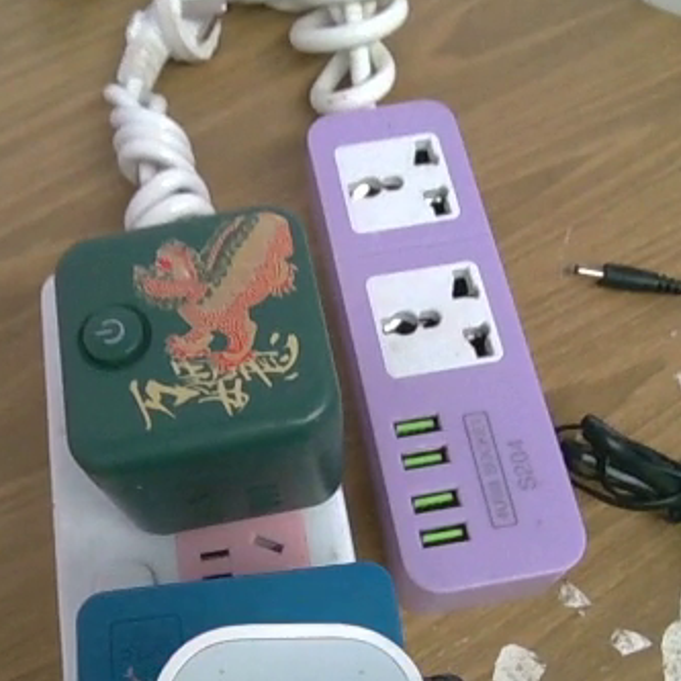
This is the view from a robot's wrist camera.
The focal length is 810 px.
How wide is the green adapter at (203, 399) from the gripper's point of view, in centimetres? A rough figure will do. 6 centimetres
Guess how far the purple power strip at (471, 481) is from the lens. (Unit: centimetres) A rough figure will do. 21 centimetres
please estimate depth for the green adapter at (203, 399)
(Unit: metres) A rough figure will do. 0.16 metres
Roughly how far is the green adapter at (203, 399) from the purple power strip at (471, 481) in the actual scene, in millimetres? 86 millimetres
